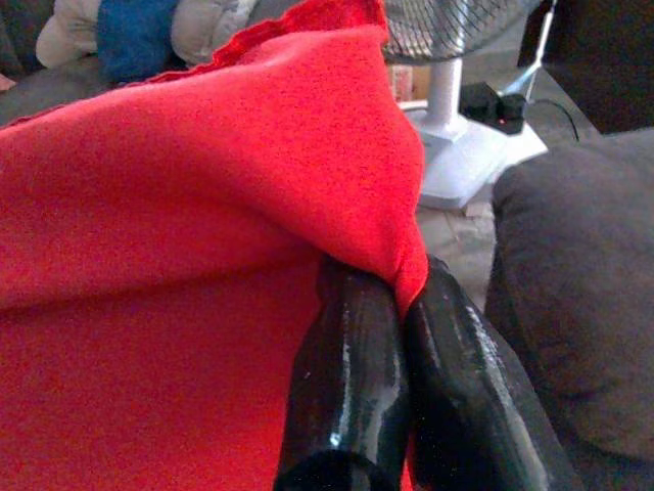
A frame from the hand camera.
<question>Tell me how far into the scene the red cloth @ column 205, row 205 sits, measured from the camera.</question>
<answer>About 0.078 m.</answer>
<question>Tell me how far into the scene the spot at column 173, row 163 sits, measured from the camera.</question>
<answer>About 0.070 m.</answer>
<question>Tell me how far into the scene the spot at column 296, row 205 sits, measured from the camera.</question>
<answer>About 0.068 m.</answer>
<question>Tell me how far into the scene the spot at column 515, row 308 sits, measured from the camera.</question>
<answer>About 0.342 m.</answer>
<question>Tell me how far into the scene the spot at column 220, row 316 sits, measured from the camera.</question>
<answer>About 0.099 m.</answer>
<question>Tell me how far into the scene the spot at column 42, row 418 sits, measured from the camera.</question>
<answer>About 0.102 m.</answer>
